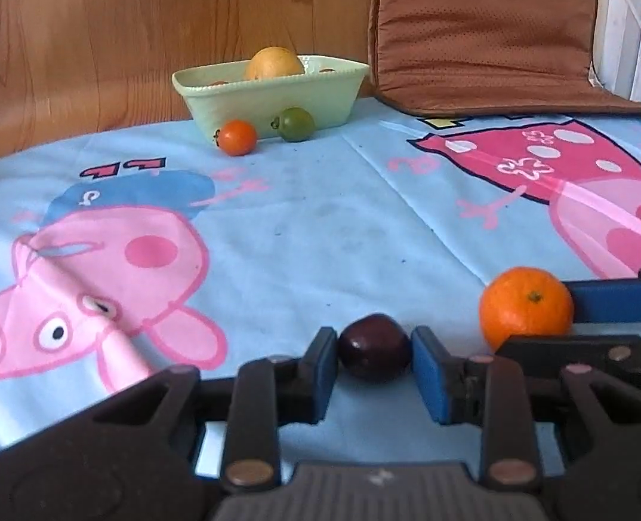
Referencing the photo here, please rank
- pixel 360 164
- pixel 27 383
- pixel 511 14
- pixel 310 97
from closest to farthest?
pixel 27 383, pixel 360 164, pixel 310 97, pixel 511 14

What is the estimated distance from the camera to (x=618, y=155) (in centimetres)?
31.5

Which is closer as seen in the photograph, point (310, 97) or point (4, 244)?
point (4, 244)

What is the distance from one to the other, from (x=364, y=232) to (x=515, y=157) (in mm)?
158

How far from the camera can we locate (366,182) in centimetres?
28.3

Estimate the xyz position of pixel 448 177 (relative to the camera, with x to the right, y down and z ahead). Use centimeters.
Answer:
(8.4, -5.5, 28.4)

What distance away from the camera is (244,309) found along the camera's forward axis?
0.623ft

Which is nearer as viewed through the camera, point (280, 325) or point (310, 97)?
point (280, 325)

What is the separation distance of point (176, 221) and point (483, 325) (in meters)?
0.178

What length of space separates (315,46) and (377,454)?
478 mm

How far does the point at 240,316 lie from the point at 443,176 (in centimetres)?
17.1

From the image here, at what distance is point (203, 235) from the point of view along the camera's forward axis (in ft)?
0.786

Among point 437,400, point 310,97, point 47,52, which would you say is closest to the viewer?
point 437,400

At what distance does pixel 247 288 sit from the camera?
202 mm

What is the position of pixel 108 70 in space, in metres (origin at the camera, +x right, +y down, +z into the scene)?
(-0.251, -0.211, 0.440)

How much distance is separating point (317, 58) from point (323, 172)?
23.6 cm

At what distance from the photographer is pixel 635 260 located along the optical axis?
19.9 centimetres

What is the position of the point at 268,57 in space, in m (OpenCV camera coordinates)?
(-0.055, -0.198, 0.407)

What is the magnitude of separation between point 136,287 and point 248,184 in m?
0.112

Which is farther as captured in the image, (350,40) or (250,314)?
(350,40)

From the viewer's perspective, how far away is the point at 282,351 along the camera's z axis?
169 millimetres

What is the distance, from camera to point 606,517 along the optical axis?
43 millimetres

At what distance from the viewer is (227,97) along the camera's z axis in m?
0.326
